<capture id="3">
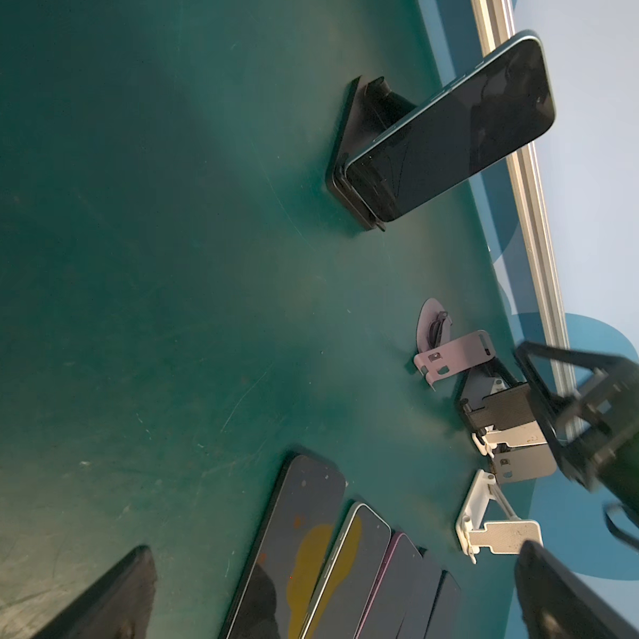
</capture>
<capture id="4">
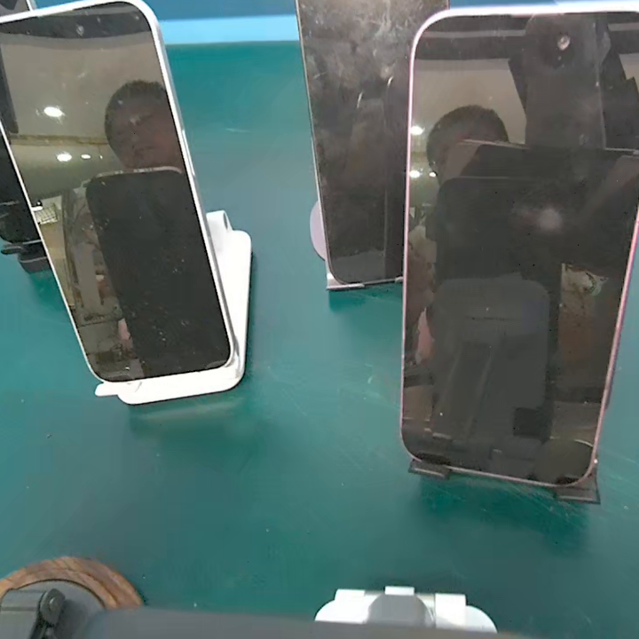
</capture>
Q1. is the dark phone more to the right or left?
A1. Left.

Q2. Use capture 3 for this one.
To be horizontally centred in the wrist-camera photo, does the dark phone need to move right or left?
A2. Left.

